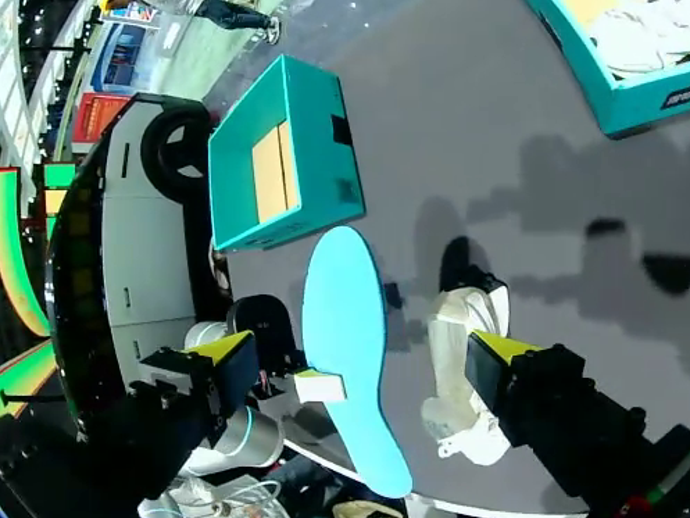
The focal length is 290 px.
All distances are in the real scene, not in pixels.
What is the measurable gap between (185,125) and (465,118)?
2.980 meters

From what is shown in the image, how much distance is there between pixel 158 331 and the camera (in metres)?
2.054

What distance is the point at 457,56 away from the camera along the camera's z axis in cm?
34.6

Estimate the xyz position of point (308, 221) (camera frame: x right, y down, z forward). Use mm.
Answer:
(-63, -65, 510)

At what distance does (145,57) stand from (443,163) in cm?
738.1

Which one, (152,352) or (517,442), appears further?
(152,352)

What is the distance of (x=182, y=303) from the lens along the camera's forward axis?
2.268 metres

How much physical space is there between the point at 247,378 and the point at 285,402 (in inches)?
31.55

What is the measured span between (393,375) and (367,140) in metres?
0.422

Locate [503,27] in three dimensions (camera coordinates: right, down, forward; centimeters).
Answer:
(22.9, -33.4, 28.2)

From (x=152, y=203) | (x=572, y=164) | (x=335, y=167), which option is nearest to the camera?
(x=572, y=164)

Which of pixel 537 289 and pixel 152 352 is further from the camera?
pixel 152 352

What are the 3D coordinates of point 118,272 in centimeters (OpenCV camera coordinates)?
(-183.8, 16.3, 187.6)

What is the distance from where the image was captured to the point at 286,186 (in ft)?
2.155

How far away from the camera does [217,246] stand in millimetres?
664

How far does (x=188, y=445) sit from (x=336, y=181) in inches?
17.48

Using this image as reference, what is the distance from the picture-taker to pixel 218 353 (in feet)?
0.300

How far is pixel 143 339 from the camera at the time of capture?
1943 millimetres

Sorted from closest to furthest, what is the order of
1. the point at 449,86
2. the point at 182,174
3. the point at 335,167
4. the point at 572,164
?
the point at 572,164, the point at 449,86, the point at 335,167, the point at 182,174

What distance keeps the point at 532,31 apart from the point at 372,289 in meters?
0.414

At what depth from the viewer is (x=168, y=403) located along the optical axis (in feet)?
0.207

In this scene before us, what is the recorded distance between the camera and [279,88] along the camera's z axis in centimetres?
51.7
